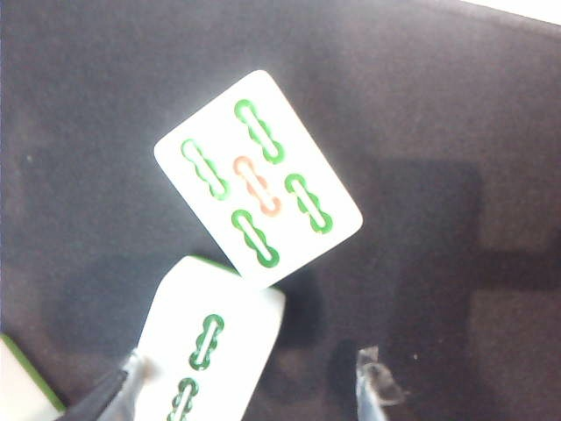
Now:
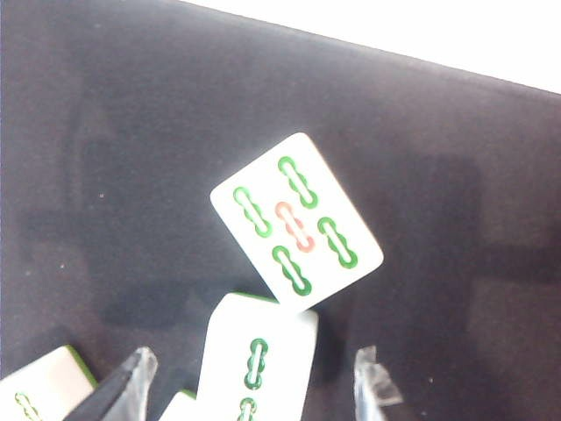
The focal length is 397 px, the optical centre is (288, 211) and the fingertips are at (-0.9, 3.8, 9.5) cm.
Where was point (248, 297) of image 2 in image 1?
[205, 263]
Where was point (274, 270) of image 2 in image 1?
[235, 239]
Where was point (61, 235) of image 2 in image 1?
out of view
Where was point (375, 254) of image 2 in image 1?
[353, 216]
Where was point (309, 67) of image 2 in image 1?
out of view
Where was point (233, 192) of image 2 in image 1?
[181, 145]
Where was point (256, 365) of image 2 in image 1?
[206, 343]
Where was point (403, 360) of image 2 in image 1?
[385, 337]
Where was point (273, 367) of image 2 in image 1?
[227, 347]
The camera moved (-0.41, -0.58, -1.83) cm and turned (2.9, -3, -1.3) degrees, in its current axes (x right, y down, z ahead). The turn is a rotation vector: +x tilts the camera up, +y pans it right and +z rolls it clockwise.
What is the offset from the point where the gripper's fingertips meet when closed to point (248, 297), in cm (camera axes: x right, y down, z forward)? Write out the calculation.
In image 1: (205, 263)
Lens distortion: small
Corrected for the turn = (205, 263) rotated by (-2.9, 3, 1.3) degrees = (225, 281)
Parallax in x = 225 - 248 = -23 px
Pixels from centre = 225 - 288 = -63 px
Depth = (focal length × move right - pixels from centre × move ahead) / parallax = (397 × (-0.41) - (-63) × (-1.83)) / (-23) = (-162.77 - 115.29) / (-23) = -278.06 / (-23) = 12.1 cm
Right of the camera = (x - centre x) × depth / focal length = (248 - 288) × 12.1 / 397 = -1.2 cm
Down from the camera = (y - centre y) × depth / focal length = (297 - 211) × 12.1 / 397 = 2.6 cm
From the fingertips = (right, down, depth) - fingertips = (-1.2, 2.6, 12.1) - (-0.9, 3.8, 9.5) = (-0.3, -1.2, 2.6) cm
Between the fingers? no
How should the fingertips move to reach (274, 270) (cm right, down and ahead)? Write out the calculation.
In image 1: (235, 239)
Lens distortion: small
Corrected for the turn = (235, 239) rotated by (-2.9, 3, 1.3) degrees = (255, 258)
Parallax in x = 255 - 274 = -19 px
Pixels from centre = 255 - 288 = -33 px
Depth = (focal length × move right - pixels from centre × move ahead) / parallax = (397 × (-0.41) - (-33) × (-1.83)) / (-19) = (-162.77 - 60.39) / (-19) = -223.16 / (-19) = 11.7 cm
Right of the camera = (x - centre x) × depth / focal length = (274 - 288) × 11.7 / 397 = -0.4 cm
Down from the camera = (y - centre y) × depth / focal length = (270 - 211) × 11.7 / 397 = 1.7 cm
From the fingertips = (right, down, depth) - fingertips = (-0.4, 1.7, 11.7) - (-0.9, 3.8, 9.5) = (0.5, -2.1, 2.2) cm
Between the fingers? no
